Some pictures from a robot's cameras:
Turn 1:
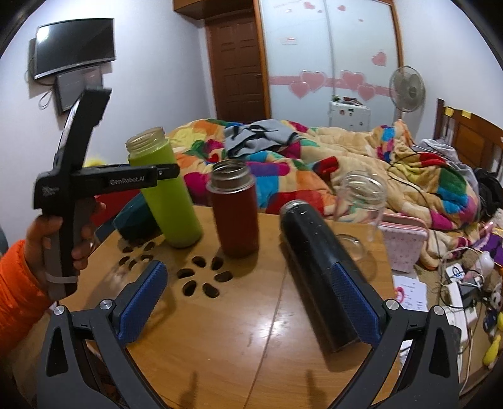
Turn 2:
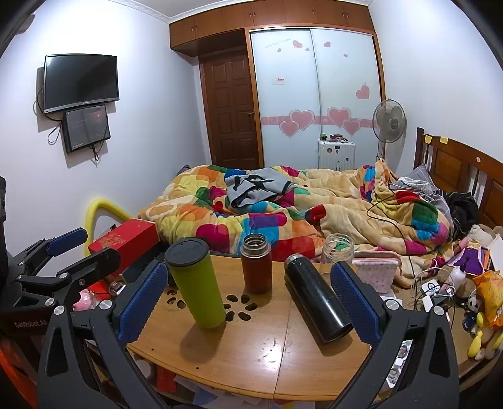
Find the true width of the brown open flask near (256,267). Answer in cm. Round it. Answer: 6
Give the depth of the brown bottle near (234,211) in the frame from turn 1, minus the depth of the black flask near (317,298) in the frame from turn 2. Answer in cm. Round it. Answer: -7
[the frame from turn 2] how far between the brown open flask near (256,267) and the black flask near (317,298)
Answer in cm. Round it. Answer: 13
